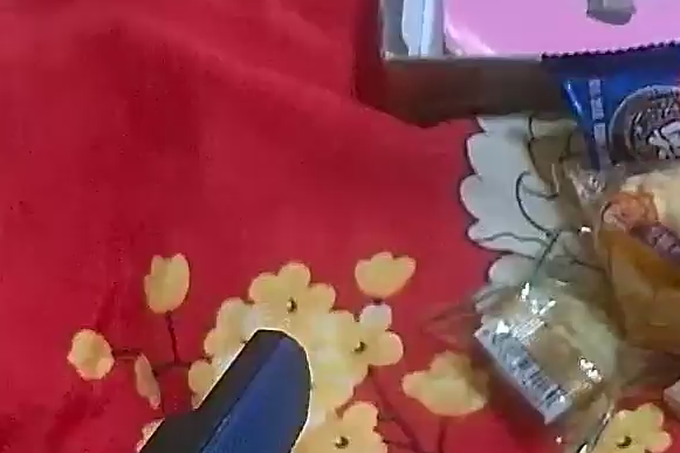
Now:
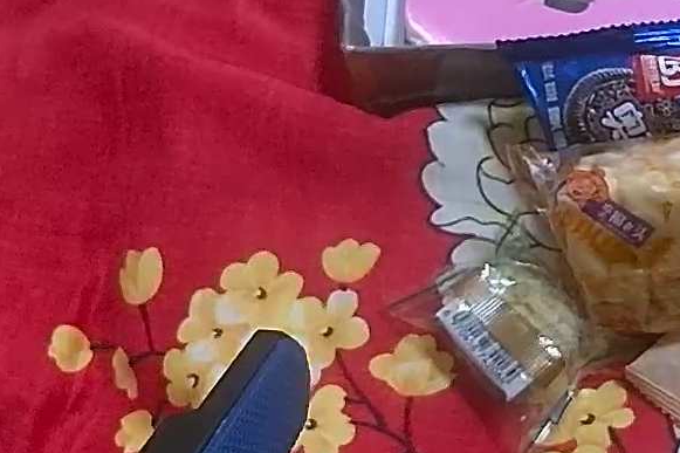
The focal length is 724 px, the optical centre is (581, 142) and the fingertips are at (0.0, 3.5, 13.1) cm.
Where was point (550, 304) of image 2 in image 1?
[590, 325]
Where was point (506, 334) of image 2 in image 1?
[546, 355]
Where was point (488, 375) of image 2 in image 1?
[526, 397]
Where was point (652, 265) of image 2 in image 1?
out of view
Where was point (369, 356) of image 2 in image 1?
[403, 373]
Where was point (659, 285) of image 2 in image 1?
out of view
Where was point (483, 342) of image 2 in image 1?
[523, 363]
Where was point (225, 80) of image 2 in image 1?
[258, 83]
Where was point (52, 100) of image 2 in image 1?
[78, 97]
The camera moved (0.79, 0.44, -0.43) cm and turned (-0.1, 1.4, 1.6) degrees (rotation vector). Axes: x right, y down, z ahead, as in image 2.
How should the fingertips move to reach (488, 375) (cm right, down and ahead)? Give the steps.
Match in image 1: (526, 397)
Lens distortion: too large to triangulate
Depth by eye ≈ 17.8 cm
Right of the camera ≈ -2.4 cm
Down from the camera ≈ 6.0 cm
Offset = (right, down, depth) - fingertips = (-2.4, 6.0, 17.8) - (0.0, 3.5, 13.1) = (-2.4, 2.5, 4.7) cm
Between the fingers? no
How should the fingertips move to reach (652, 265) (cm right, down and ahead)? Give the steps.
Match in image 1: out of view, so can't triangulate
Depth by eye ≈ 18.3 cm
Right of the camera = (x - centre x) * depth / focal length = (652 - 581) * 18.3 / 724 = 1.8 cm
Down from the camera = (y - centre y) * depth / focal length = (265 - 142) * 18.3 / 724 = 3.1 cm
Offset = (right, down, depth) - fingertips = (1.8, 3.1, 18.3) - (0.0, 3.5, 13.1) = (1.8, -0.4, 5.2) cm
Between the fingers? no
